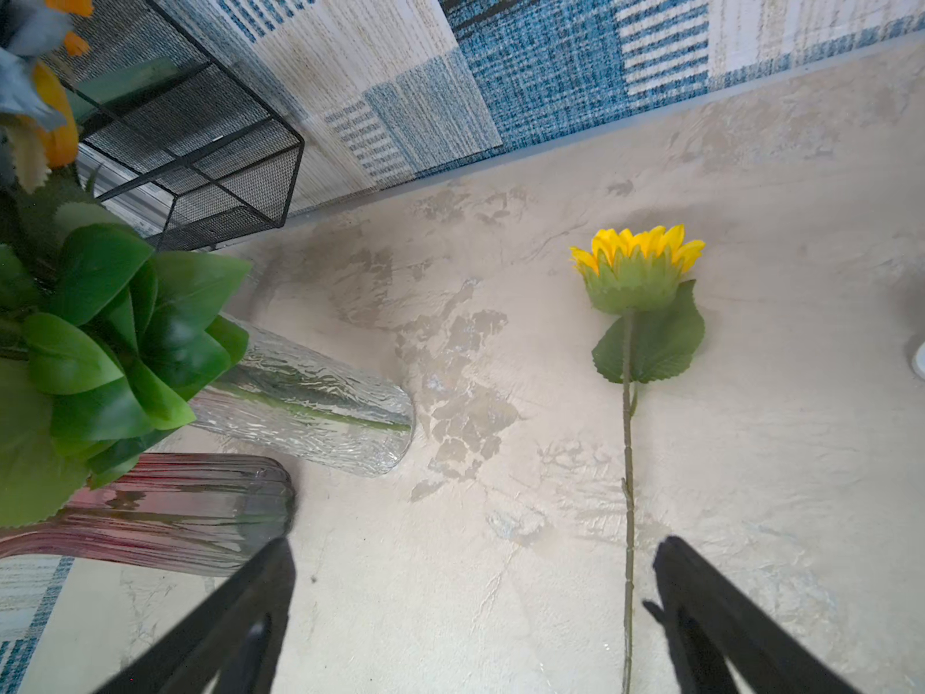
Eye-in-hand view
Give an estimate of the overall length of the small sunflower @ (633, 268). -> ~7.5 cm
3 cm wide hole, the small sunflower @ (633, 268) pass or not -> no
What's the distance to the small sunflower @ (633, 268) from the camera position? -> ~26.4 cm
